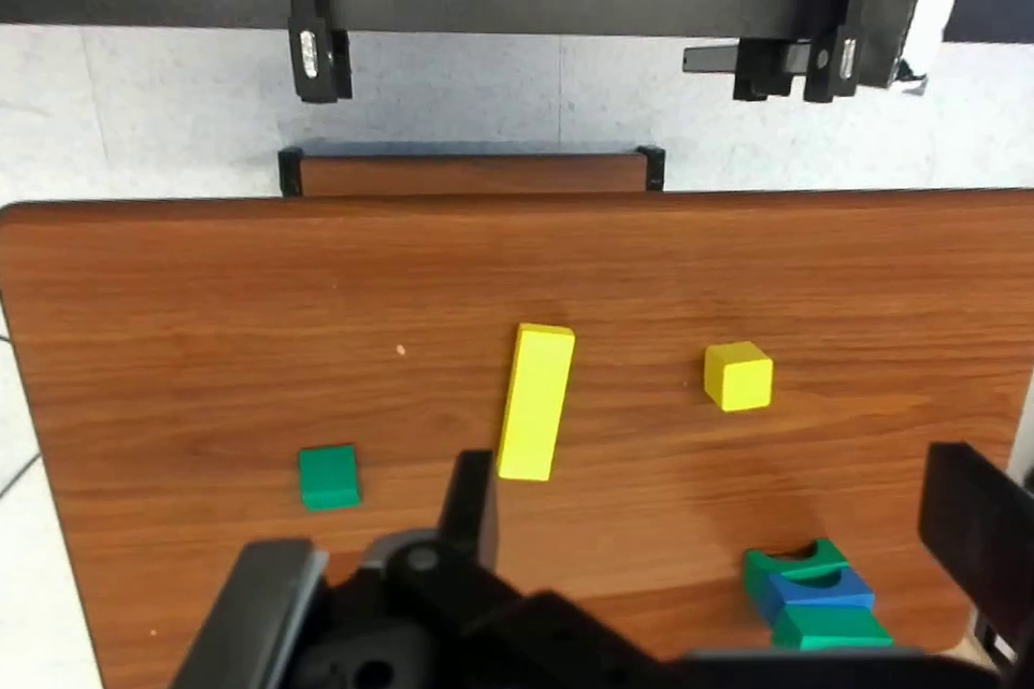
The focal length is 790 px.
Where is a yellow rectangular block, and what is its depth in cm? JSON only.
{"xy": [536, 402], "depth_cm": 43.9}
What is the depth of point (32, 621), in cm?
122.9
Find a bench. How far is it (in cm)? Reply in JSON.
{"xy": [215, 355], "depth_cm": 41.3}
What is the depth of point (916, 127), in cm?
112.6
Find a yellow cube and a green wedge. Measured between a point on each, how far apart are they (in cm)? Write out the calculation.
Yellow cube: at (741, 378), depth ~ 42.7 cm
Green wedge: at (831, 628), depth ~ 45.5 cm
Gap in the image plane ~ 15.5 cm
Depth gap = 45.5 - 42.7 = 2.8 cm
Total distance = sqrt(gap in the image plane**2 + depth gap**2) = sqrt(15.5**2 + 2.8**2) = 15.8 cm
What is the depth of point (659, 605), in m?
0.536
